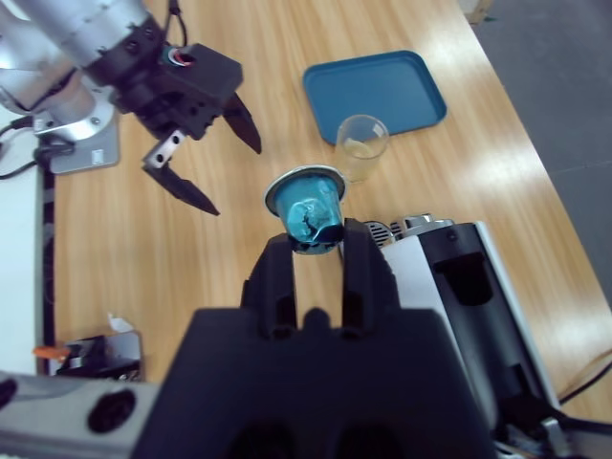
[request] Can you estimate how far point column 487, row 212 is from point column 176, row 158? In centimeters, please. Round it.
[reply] Estimated: 50 centimeters.
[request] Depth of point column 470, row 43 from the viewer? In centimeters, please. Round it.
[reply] Estimated at 56 centimeters.
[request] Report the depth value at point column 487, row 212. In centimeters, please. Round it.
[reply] Around 46 centimeters.
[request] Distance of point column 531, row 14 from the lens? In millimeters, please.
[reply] Point column 531, row 14 sits about 1718 millimeters away.
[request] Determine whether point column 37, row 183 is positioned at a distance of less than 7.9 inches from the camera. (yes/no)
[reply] no
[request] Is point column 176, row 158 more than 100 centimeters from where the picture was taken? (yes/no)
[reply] no
